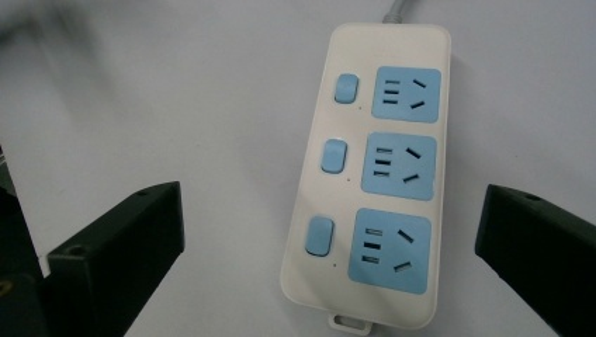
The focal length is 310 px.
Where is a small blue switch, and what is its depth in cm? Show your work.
Pixel: (333, 155)
Edges: (331, 173), (336, 140)
Size in the image = sqrt((336 - 331)^2 + (173 - 140)^2) = 33 px
Physical size ≈ 1.8 cm
Depth = focal length * physical size / size in the image = 310 * 1.8 / 33 = 16.9 cm
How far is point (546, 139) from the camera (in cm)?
17.1
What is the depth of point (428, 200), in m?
0.144
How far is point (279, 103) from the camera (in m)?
0.214
